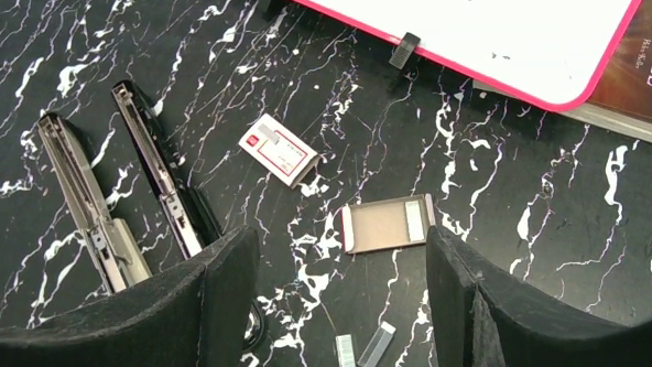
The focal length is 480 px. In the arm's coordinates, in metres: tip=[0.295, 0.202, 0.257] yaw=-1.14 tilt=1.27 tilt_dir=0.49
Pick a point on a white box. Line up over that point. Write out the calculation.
White box: at (276, 148)
Where the gripper would land: (415, 320)
Error right in the image ≈ -0.114 m
Error up in the image ≈ 0.152 m
Image right, in the arm's axes = (cos(yaw), sin(yaw)) = (cos(-1.14), sin(-1.14)) = (0.418, -0.909)
Image up, in the arm's axes = (-sin(yaw), cos(yaw)) = (0.909, 0.418)
Move = error right × image right + error up × image up = -0.114 × (0.418, -0.909) + 0.152 × (0.909, 0.418) = (0.091, 0.167) m
New position = tip + move = (0.295, 0.202) + (0.091, 0.167) = (0.386, 0.369) m
Distance to move = √(0.091² + 0.167²) = 0.190 m
Lined up already (within 0.02 m)? 0.190 ≥ 0.02, so no
